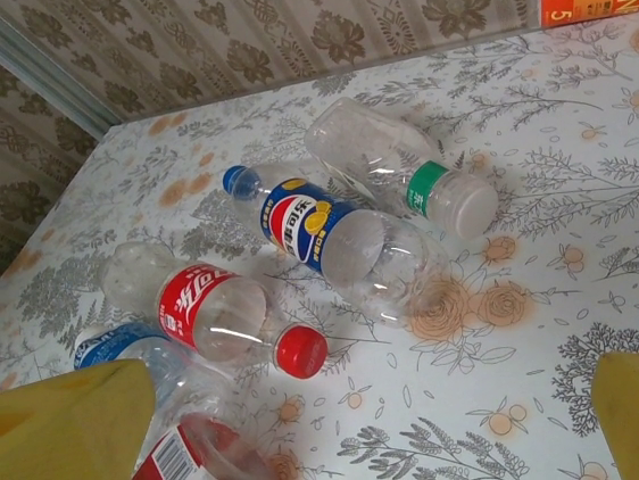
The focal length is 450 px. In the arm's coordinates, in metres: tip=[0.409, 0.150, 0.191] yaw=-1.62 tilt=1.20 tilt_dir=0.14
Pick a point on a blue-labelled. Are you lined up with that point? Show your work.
Blue-labelled: pixel (324, 236)
Where the gripper would land if it went straight down: below the picture
Gap right in the picture ≈ -0.082 m
Gap up in the picture ≈ 0.141 m
Picture right, in the arm's axes = (cos(yaw), sin(yaw)) = (cos(-1.62), sin(-1.62)) = (-0.049, -0.999)
Picture up, in the arm's axes = (-sin(yaw), cos(yaw)) = (0.999, -0.049)
Move = gap right × picture right + gap up × picture up = -0.082 × (-0.049, -0.999) + 0.141 × (0.999, -0.049) = (0.145, 0.075) m
New position = tip + move = (0.409, 0.150) + (0.145, 0.075) = (0.554, 0.225) m
Distance to move = √(0.145² + 0.075²) = 0.163 m
Lined up (within 0.02 m)? 0.163 ≥ 0.02, so no
